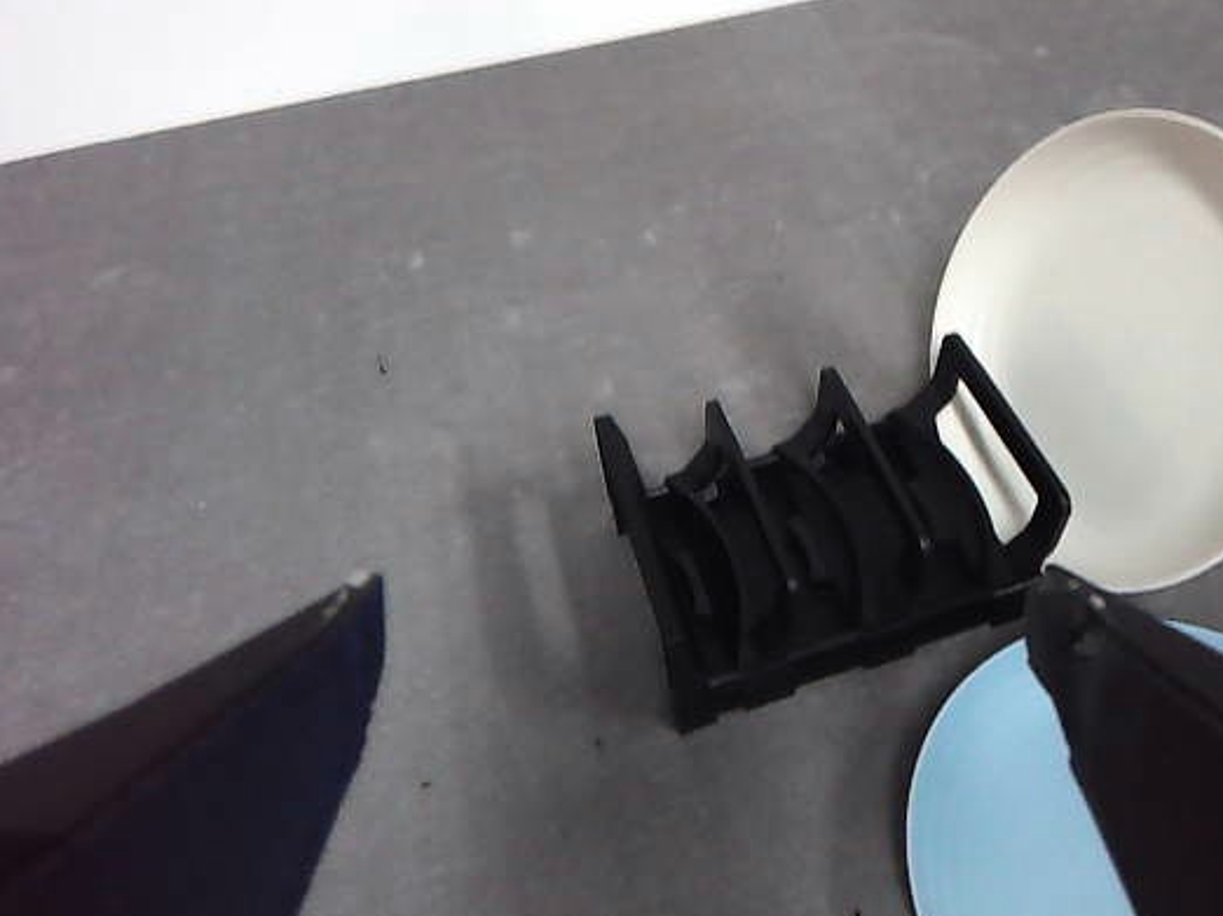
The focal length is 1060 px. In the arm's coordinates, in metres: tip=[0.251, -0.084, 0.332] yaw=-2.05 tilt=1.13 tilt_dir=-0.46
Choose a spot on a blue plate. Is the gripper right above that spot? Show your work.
Blue plate: at (1022, 821)
Spot straight below the gripper: below the image
Gap right in the image ≈ 0.110 m
Gap up in the image ≈ 0.100 m
Image right, in the arm's axes = (cos(yaw), sin(yaw)) = (cos(-2.05), sin(-2.05)) = (-0.461, -0.887)
Image up, in the arm's axes = (-sin(yaw), cos(yaw)) = (0.887, -0.461)
Move = gap right × image right + gap up × image up = 0.110 × (-0.461, -0.887) + 0.100 × (0.887, -0.461) = (0.038, -0.144) m
New position = tip + move = (0.251, -0.084) + (0.038, -0.144) = (0.289, -0.228) m
Distance to move = √(0.038² + (-0.144)²) = 0.149 m
Lined up (within 0.02 m)? 0.149 ≥ 0.02, so no
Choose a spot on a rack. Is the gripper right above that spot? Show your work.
Rack: at (821, 539)
Spot straight below the gripper: below the image
Gap right in the image ≈ 0.039 m
Gap up in the image ≈ 0.224 m
Image right, in the arm's axes = (cos(yaw), sin(yaw)) = (cos(-2.05), sin(-2.05)) = (-0.461, -0.887)
Image up, in the arm's axes = (-sin(yaw), cos(yaw)) = (0.887, -0.461)
Move = gap right × image right + gap up × image up = 0.039 × (-0.461, -0.887) + 0.224 × (0.887, -0.461) = (0.181, -0.138) m
New position = tip + move = (0.251, -0.084) + (0.181, -0.138) = (0.432, -0.222) m
Distance to move = √(0.181² + (-0.138)²) = 0.228 m
Lined up (within 0.02 m)? 0.228 ≥ 0.02, so no
